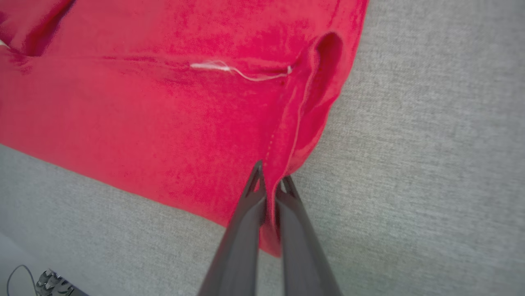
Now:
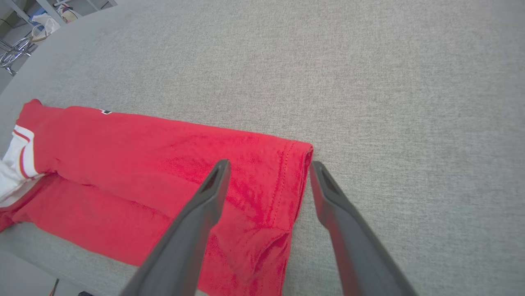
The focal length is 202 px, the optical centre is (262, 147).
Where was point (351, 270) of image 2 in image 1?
on the gripper
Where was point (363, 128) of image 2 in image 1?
[420, 183]
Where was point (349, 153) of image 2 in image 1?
[388, 221]
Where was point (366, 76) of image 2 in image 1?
[448, 84]
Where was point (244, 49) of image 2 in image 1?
out of view
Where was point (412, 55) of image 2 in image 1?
out of view
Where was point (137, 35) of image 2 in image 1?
out of view
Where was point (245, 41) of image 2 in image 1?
out of view
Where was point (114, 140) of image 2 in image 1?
[54, 137]
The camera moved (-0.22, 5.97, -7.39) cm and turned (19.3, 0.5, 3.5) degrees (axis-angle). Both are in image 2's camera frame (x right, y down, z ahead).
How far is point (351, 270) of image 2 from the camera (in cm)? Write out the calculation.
Match in image 1: it moves with the camera, so can't triangulate
Depth ≈ 6.2 cm
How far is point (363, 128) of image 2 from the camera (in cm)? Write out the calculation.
Match in image 1: (420, 183)
Lens distortion: small
Corrected for the turn = (420, 183) rotated by (-19.3, -0.5, -3.5) degrees = (440, 249)
Parallax in y = 249 - 128 = 121 px
Pixels from centre = 249 - 147 = 102 px
Depth = (focal length * move down - pixels from centre * move ahead) / parallax = (202 * 5.97 - 102 * (-7.39)) / 121 = (1205.94 - (-753.78)) / 121 = 1959.72 / 121 = 16.2 cm
